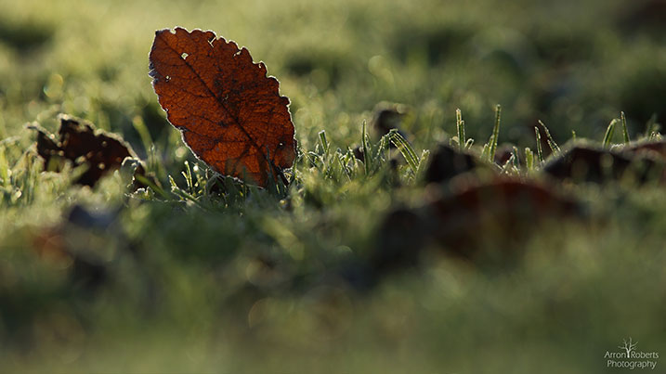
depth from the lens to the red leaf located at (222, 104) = 40.2 centimeters
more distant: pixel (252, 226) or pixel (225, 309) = Pixel (252, 226)
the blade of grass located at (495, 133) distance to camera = 39.5 centimeters
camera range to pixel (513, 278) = 30.5 centimeters
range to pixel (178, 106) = 39.5 centimeters
